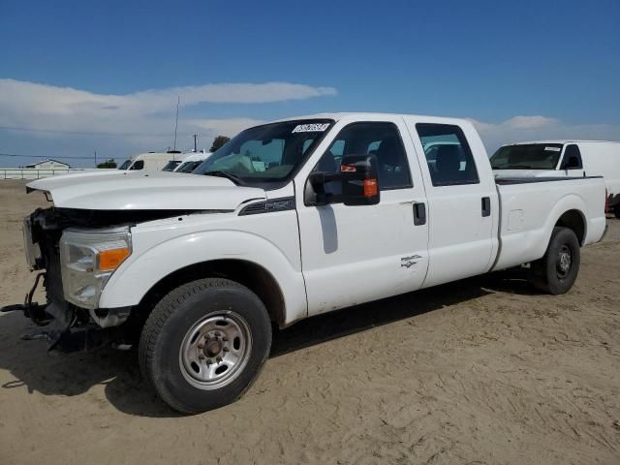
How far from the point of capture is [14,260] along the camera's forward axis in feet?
26.3

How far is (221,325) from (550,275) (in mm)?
4066

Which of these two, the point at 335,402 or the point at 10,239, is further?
the point at 10,239

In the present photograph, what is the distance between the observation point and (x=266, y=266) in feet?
11.0

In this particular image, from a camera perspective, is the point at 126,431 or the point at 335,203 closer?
the point at 126,431

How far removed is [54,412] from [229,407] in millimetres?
1134

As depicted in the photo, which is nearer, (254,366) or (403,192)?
(254,366)

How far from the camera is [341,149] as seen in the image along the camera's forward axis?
3.95 m

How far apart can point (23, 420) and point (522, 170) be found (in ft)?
37.6

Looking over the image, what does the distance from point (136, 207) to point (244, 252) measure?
0.73m

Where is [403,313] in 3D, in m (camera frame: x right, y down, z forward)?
(0.97, 0.84, 5.22)

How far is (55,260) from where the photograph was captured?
3.60 m

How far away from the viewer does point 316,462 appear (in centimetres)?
272

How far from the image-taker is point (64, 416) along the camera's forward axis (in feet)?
10.6

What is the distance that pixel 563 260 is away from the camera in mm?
5816

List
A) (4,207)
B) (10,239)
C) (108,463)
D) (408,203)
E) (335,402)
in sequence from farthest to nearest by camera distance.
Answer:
1. (4,207)
2. (10,239)
3. (408,203)
4. (335,402)
5. (108,463)

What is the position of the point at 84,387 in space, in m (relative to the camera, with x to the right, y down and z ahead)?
(-1.63, 1.12, 3.63)

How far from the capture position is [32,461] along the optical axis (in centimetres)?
276

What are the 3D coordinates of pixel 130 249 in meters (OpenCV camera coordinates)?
(-1.03, 0.10, 2.87)

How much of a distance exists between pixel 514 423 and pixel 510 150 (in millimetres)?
10901

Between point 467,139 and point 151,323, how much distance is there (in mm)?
3426

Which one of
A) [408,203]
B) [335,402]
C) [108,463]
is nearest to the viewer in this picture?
[108,463]

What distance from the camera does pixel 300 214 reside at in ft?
11.5
